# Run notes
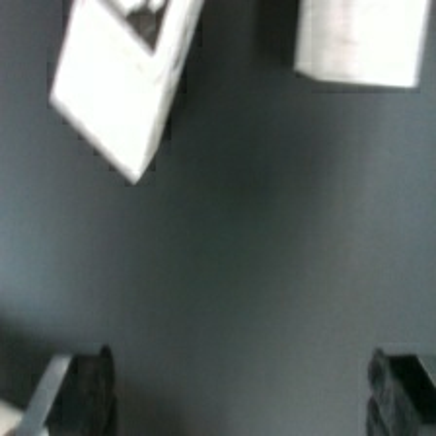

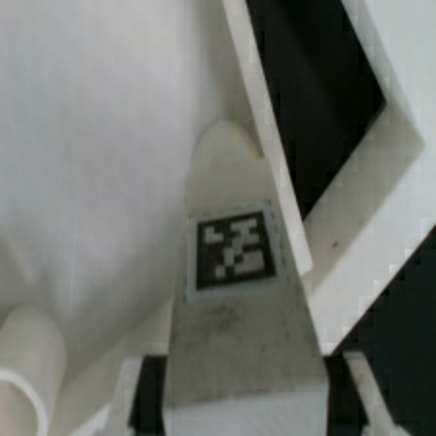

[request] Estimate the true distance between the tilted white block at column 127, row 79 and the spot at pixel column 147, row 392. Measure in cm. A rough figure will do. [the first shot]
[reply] 9
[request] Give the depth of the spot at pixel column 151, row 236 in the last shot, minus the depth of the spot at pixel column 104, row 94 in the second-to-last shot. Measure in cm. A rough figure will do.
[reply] 4
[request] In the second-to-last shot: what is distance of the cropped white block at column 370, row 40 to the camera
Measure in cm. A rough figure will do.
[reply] 9
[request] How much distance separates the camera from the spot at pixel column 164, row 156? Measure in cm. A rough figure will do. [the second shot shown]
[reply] 13
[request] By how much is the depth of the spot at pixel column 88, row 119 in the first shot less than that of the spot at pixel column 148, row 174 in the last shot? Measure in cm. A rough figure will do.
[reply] 3
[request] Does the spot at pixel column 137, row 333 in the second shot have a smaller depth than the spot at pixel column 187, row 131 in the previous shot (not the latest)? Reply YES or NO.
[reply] NO
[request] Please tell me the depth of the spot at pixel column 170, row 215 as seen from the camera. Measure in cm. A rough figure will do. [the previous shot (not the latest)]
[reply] 13
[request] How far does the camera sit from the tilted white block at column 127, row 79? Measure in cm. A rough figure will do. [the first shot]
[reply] 10
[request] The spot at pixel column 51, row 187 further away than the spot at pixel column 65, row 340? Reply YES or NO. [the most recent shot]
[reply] NO
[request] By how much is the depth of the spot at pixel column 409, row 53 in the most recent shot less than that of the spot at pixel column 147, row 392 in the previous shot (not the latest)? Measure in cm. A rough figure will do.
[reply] 4
